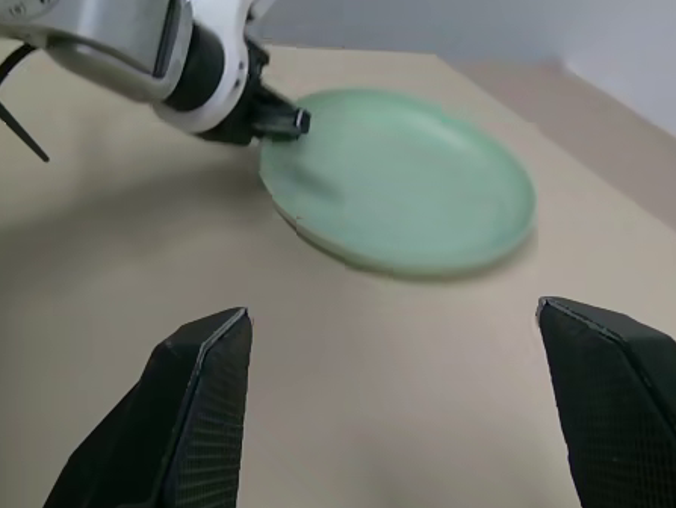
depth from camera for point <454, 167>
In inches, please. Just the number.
19.4
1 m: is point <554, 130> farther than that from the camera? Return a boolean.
False
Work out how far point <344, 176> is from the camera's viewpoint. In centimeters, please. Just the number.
44.2
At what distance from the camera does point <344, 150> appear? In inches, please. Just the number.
18.7
